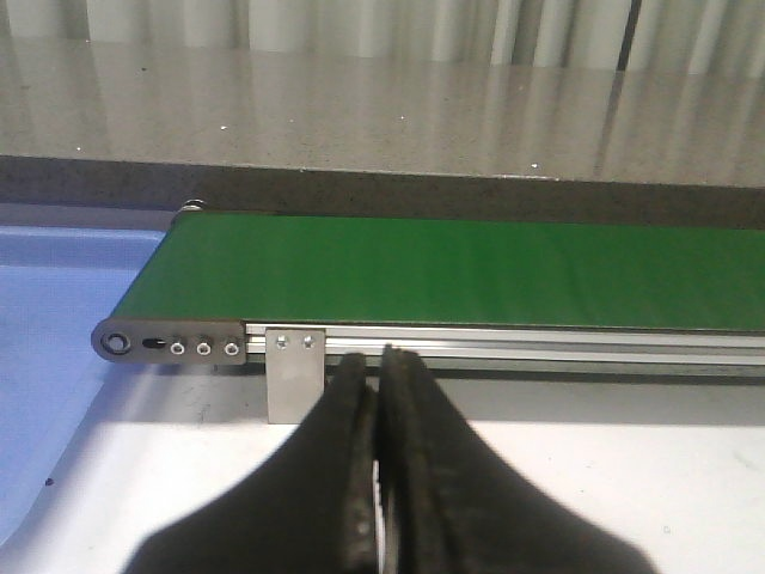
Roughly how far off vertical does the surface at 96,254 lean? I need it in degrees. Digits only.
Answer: 11
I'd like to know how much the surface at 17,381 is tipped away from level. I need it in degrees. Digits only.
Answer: 1
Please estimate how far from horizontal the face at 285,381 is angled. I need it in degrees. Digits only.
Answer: 89
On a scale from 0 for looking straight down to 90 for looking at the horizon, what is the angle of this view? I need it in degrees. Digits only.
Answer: 61
